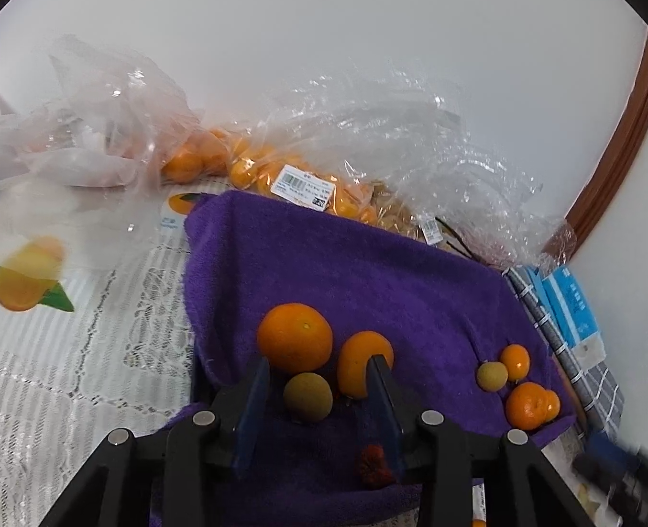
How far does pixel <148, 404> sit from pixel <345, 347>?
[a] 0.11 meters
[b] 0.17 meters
[a] 0.11 meters
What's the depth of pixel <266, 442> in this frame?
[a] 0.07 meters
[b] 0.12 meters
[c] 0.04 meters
[b] 0.12 meters
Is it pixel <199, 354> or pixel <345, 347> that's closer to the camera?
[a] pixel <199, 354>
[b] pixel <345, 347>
[a] pixel <199, 354>
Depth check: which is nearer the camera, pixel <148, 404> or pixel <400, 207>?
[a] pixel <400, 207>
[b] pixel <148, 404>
[b] pixel <148, 404>
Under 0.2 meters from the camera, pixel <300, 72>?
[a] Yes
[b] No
[b] No
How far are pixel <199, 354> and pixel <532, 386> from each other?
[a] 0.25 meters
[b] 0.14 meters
[a] 0.25 meters
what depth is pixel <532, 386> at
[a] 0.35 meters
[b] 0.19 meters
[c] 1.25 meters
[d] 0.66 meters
[b] 0.19 meters
